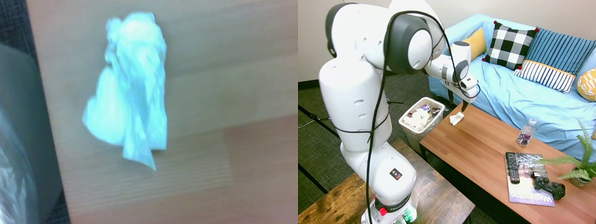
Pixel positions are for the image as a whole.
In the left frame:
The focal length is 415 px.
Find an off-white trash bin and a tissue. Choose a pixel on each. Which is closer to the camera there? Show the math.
Off-white trash bin: pixel (15, 131), depth ≈ 46.8 cm
Tissue: pixel (129, 88), depth ≈ 29.3 cm
Depths: 29.3 < 46.8
Answer: tissue
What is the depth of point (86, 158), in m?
0.326
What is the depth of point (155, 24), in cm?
30.4
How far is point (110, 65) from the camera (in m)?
0.321
